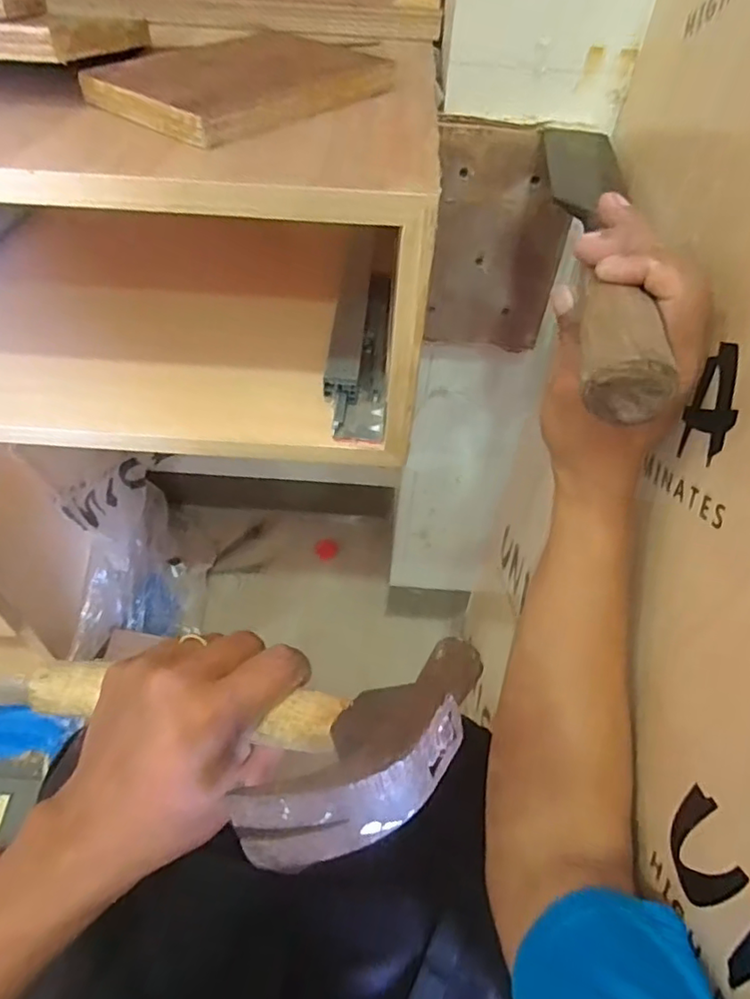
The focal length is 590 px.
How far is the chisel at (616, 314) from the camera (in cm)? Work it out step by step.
Edge pixels: (589, 132), (636, 425)
Physical size ≈ 18.0 cm
Size in pixels = √((636 - 589)² + (425 - 132)²) = 297 px
Distance = focal length × physical size / size in pixels = 590 × 18.0 / 297 = 35.8 cm
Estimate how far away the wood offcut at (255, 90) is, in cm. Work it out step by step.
Edge pixels: (97, 108), (386, 58)
Physical size ≈ 21.3 cm
Size in pixels = √((386 - 97)² + (108 - 58)²) = 293 px
Distance = focal length × physical size / size in pixels = 590 × 21.3 / 293 = 42.9 cm
